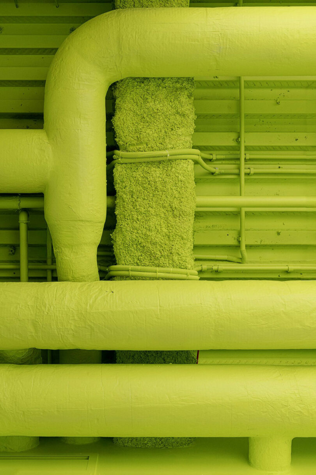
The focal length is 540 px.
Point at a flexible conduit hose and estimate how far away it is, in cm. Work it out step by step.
Location: (162, 157)
Endpoints: (113, 156), (212, 158)
Size in the image = √((212 − 113)² + (158 − 156)²) = 99 px
True size ≈ 39.5 cm
Depth = focal length × true size / size in the image = 540 × 39.5 / 99 = 215.5 cm
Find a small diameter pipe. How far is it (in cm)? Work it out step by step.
Location: (242, 168)
Endpoints: (240, 76), (243, 263)
Size in the image = √((243 − 240)² + (263 − 76)²) = 187 px
True size ≈ 84.7 cm
Depth = focal length × true size / size in the image = 540 × 84.7 / 187 = 244.6 cm
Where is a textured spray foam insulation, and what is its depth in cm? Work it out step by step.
Location: (155, 197)
Endpoints: (155, 78), (158, 445)
Size in the image = √((158 − 155)² + (445 − 78)²) = 367 px
True size ≈ 147.9 cm
Depth = focal length × true size / size in the image = 540 × 147.9 / 367 = 217.6 cm
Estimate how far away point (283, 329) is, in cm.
196.4
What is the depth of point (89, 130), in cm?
207.9
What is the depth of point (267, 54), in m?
2.059
